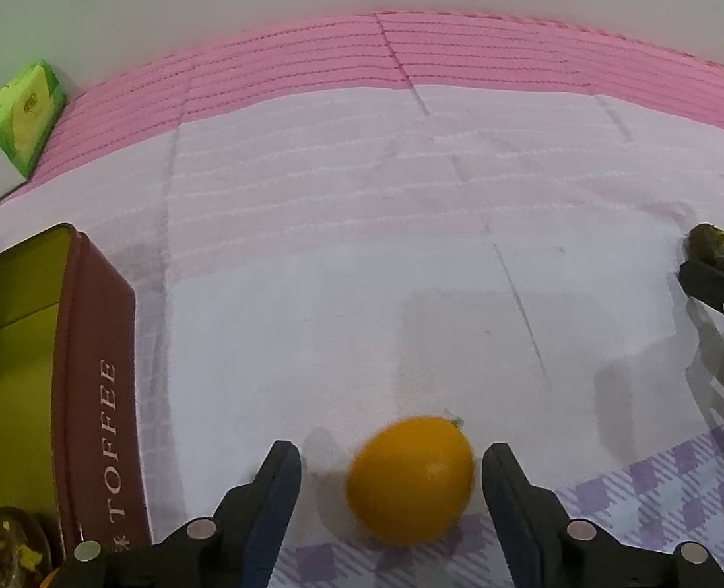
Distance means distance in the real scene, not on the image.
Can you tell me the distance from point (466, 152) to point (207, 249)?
14.1cm

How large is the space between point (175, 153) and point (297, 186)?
9.2 cm

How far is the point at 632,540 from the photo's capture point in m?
0.105

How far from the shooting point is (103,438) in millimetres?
113

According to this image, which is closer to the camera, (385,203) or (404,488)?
(404,488)

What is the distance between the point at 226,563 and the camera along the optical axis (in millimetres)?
64

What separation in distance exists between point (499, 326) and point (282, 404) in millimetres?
89

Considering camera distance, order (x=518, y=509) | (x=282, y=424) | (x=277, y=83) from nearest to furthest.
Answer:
(x=518, y=509) → (x=282, y=424) → (x=277, y=83)

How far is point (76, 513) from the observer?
0.082m

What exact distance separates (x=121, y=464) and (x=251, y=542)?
8.0 centimetres

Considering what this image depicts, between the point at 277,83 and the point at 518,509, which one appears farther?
the point at 277,83

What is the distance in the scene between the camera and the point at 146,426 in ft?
0.453

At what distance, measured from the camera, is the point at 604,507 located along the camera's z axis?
114 millimetres

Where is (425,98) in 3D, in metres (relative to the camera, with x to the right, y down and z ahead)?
(0.038, -0.124, 0.234)

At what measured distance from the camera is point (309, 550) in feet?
0.373

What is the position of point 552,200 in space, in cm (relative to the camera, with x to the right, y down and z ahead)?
(9.5, -5.0, 18.8)

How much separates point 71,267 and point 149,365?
0.175ft

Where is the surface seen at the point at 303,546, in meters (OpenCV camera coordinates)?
(-0.021, 0.082, 0.114)

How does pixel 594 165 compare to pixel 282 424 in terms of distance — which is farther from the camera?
pixel 594 165

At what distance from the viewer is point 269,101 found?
0.239 metres

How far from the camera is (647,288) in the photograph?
161 millimetres

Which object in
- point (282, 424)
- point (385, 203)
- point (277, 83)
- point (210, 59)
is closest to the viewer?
point (282, 424)

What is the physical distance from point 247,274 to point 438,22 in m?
0.290
